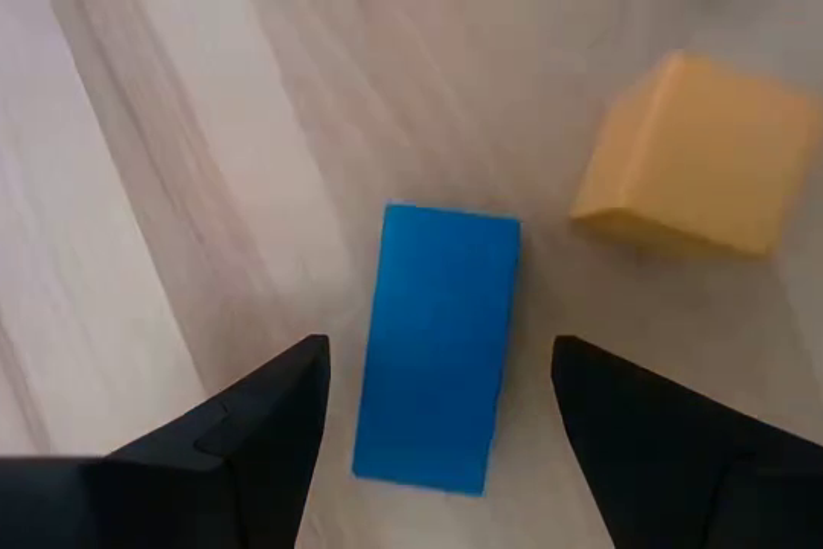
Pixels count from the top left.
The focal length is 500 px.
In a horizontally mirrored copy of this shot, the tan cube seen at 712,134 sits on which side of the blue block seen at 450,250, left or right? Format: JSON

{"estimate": "left"}

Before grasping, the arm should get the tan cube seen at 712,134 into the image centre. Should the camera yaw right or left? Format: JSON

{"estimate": "right"}

